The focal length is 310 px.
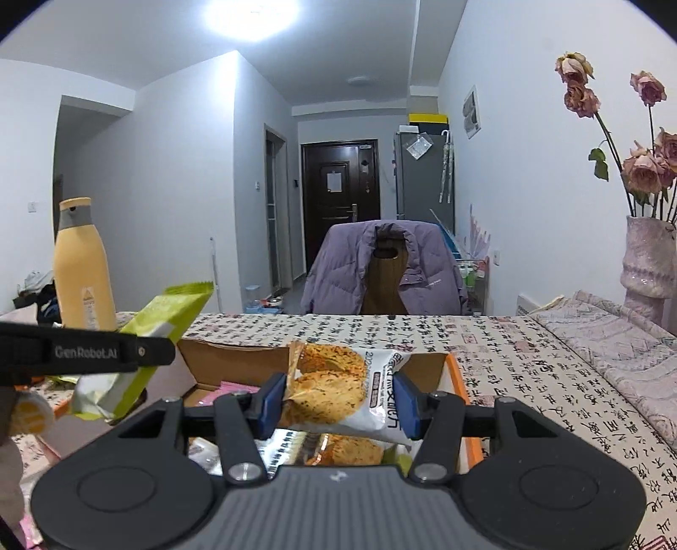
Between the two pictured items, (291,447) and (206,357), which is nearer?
(291,447)

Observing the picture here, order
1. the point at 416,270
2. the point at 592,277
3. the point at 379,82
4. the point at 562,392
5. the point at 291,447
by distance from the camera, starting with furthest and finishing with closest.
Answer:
the point at 379,82 → the point at 416,270 → the point at 592,277 → the point at 562,392 → the point at 291,447

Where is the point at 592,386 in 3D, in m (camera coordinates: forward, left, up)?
(0.305, -0.332, -0.105)

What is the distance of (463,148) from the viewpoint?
87.84 inches

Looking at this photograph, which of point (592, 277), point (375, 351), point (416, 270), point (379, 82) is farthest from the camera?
point (379, 82)

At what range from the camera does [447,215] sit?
279.6 centimetres

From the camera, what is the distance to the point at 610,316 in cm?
46.6

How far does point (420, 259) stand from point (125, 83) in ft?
11.673

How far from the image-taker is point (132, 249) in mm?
2790

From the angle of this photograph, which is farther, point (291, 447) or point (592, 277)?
point (592, 277)

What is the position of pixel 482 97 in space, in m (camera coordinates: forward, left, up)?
(1.527, -0.912, 1.325)

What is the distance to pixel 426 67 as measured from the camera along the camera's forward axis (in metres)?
2.441

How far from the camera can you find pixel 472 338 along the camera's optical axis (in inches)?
19.57

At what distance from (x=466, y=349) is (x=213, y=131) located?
2880 mm

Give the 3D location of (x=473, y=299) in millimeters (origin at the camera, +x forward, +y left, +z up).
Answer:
(1929, -875, 40)

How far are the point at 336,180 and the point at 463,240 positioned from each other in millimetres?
2612

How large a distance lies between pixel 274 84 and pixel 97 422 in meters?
4.129

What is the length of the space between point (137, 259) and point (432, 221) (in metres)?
3.024

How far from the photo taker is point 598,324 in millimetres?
463

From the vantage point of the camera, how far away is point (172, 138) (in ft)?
8.008

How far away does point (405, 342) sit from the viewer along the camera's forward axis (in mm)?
503

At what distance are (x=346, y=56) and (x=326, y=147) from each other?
1.810m
